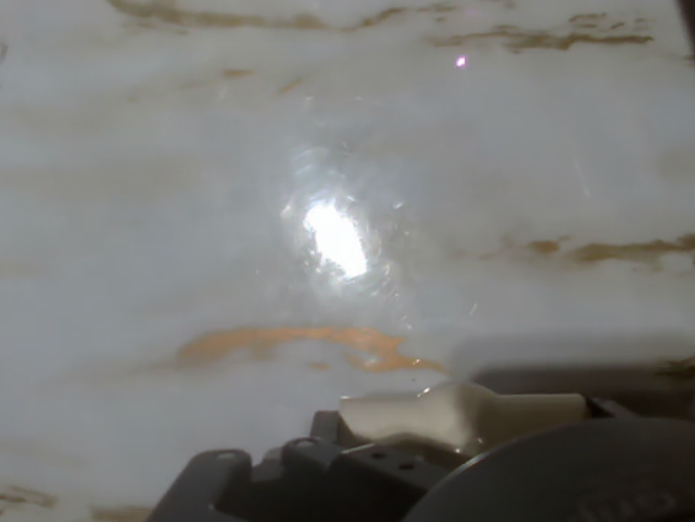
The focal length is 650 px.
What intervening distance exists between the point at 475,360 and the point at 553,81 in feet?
0.389

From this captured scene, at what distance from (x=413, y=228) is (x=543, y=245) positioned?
0.053m

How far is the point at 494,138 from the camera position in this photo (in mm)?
271

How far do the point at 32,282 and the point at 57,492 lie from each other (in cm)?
8.9

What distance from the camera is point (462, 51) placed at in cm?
27.5

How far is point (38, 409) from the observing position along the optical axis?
27.7cm

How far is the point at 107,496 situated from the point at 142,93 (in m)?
0.170

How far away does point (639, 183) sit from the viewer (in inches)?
10.44

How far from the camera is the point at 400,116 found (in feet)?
0.902

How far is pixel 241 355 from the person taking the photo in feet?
0.893

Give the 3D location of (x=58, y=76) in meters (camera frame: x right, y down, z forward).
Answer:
(-0.126, -0.081, 0.288)

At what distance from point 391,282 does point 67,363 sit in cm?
14.1

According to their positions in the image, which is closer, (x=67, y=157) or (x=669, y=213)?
(x=669, y=213)

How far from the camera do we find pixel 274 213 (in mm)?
276

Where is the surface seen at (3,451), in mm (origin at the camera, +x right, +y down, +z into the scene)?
(-145, 80, 276)

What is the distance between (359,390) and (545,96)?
14.3cm

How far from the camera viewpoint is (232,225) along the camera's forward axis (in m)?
0.277

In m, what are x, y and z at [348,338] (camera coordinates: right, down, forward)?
(0.000, 0.032, 0.269)

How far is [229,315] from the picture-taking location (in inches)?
10.79
